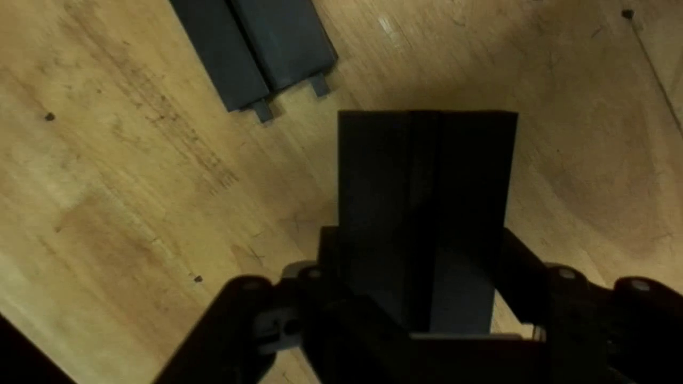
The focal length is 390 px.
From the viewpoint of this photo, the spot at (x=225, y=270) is 272mm away.
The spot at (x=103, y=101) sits 241mm from the camera.
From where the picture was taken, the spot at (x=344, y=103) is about 231mm away.
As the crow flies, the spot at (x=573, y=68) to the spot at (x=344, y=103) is 129mm.
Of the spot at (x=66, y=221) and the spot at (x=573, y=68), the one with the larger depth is the spot at (x=66, y=221).
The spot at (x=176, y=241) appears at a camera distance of 268mm.
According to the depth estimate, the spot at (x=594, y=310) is 97mm from the camera.
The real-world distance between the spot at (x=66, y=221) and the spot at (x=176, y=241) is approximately 78mm.
